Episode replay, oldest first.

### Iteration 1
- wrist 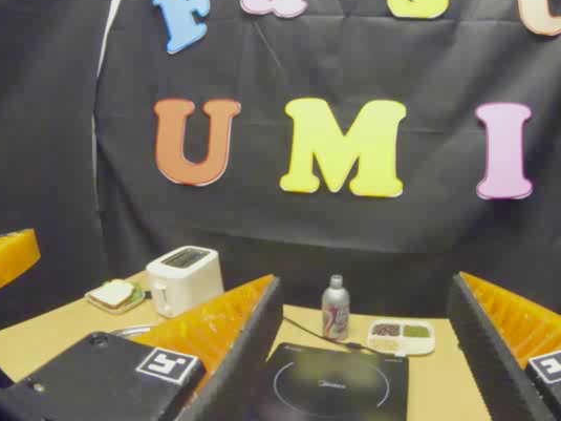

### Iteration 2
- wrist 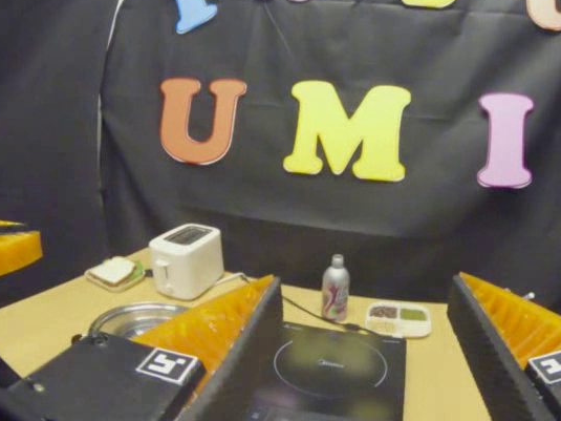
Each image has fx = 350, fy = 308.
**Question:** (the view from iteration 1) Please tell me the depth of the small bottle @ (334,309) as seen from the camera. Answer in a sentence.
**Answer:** It's about 75 centimetres away.


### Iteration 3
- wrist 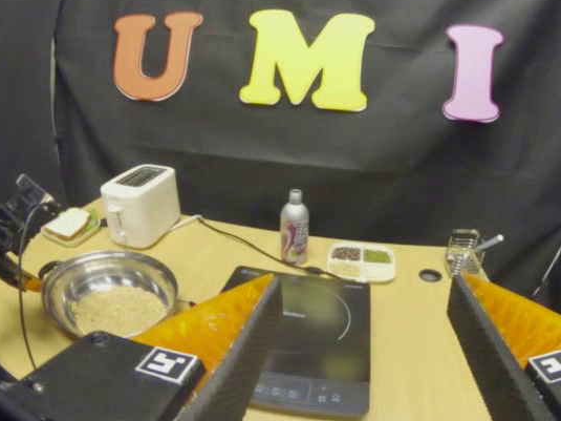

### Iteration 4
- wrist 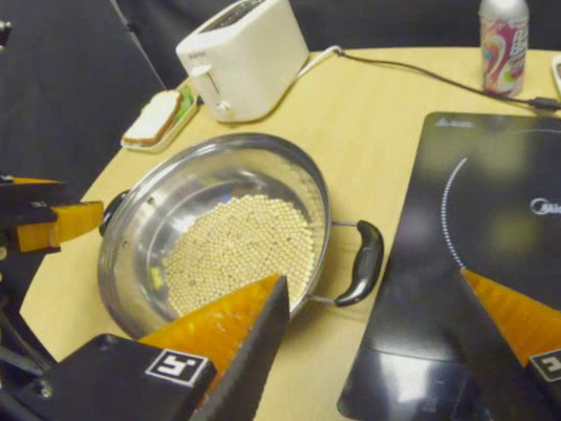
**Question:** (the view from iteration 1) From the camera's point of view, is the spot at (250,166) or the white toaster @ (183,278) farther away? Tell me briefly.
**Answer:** Probably the spot at (250,166).

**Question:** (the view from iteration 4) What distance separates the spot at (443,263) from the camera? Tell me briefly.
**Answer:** Estimated at 24 centimetres.

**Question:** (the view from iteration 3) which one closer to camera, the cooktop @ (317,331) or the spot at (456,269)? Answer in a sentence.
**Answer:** That would be the cooktop @ (317,331).

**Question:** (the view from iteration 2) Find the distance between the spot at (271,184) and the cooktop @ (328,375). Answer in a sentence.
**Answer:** It's about 67 centimetres.

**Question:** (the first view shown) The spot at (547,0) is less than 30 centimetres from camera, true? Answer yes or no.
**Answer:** no

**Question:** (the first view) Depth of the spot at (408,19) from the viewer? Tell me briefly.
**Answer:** Roughly 84 centimetres from the viewpoint.

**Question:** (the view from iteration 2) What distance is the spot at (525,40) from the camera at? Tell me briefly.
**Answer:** Close to 70 centimetres.

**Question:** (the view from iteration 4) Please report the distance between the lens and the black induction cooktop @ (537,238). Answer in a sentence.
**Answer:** Its depth is about 21 centimetres.

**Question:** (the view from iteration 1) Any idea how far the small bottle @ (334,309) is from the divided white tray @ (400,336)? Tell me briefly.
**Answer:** Best guess: 19 centimetres.

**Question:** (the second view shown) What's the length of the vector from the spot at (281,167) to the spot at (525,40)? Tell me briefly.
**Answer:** Estimated: 91 centimetres.

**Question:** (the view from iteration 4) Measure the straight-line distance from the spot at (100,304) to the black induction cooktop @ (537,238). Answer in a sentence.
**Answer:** It comes to 52 centimetres.

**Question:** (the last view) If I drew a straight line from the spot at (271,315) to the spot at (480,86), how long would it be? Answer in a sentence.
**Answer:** It's about 46 centimetres.

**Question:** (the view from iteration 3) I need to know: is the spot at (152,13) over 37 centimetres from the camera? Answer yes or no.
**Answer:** yes

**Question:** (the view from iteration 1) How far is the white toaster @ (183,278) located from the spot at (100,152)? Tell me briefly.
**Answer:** ~74 centimetres

